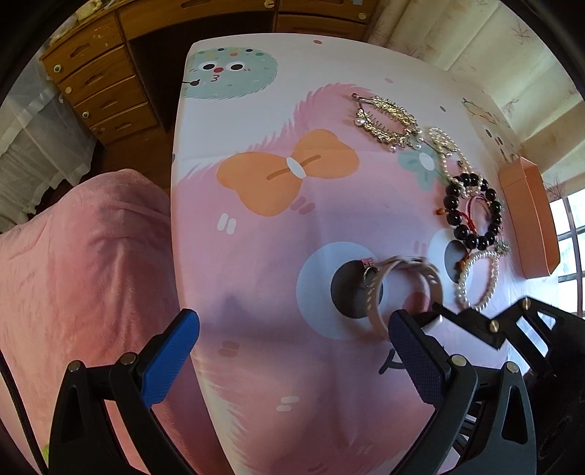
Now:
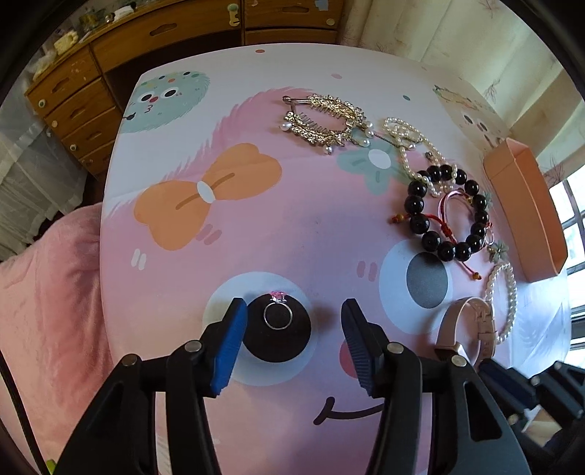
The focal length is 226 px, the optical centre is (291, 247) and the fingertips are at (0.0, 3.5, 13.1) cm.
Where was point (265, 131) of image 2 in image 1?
[340, 122]
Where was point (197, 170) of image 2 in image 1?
[284, 146]
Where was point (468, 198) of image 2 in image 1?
[486, 202]
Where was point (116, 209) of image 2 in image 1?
[194, 171]
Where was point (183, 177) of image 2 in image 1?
[271, 150]
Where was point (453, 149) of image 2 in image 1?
[476, 158]
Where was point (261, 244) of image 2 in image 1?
[348, 219]
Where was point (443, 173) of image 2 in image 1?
[471, 180]
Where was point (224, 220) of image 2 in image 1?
[316, 195]
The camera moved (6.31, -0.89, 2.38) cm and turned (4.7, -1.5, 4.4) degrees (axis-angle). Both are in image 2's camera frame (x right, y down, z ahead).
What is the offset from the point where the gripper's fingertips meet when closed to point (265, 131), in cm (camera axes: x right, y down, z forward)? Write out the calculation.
In image 1: (340, 122)
Lens distortion: too large to triangulate
Depth by eye ≈ 16.5 cm
Right of the camera ≈ -2.1 cm
Down from the camera ≈ -9.5 cm
Offset = (right, down, depth) - fingertips = (-2.1, -9.5, 16.5) - (0.0, 3.5, 13.1) = (-2.1, -13.0, 3.4) cm
Is that point where the fingertips would close? no
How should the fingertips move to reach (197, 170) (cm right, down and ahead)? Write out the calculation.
In image 1: (284, 146)
Lens distortion: too large to triangulate
Depth by eye ≈ 15.0 cm
Right of the camera ≈ -6.9 cm
Down from the camera ≈ -5.8 cm
Offset = (right, down, depth) - fingertips = (-6.9, -5.8, 15.0) - (0.0, 3.5, 13.1) = (-6.9, -9.3, 1.9) cm
Is that point where the fingertips would close? no
